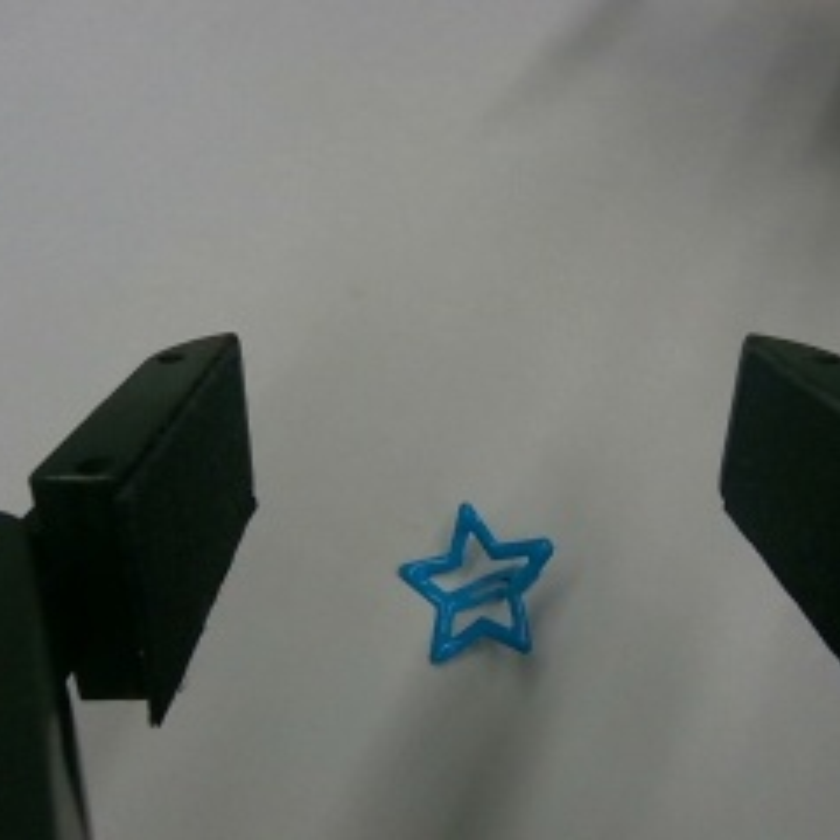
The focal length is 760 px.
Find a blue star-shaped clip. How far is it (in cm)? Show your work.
Location: (502, 586)
Opposite edges: (454, 656), (483, 526)
Span in the image = sqrt((483 - 454)**2 + (656 - 526)**2) = 133 px
Real span ~ 2.6 cm
Depth = focal length * real span / span in the image = 760 * 2.6 / 133 = 14.9 cm
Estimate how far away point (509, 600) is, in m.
0.154
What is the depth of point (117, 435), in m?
0.077
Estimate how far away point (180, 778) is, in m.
0.136
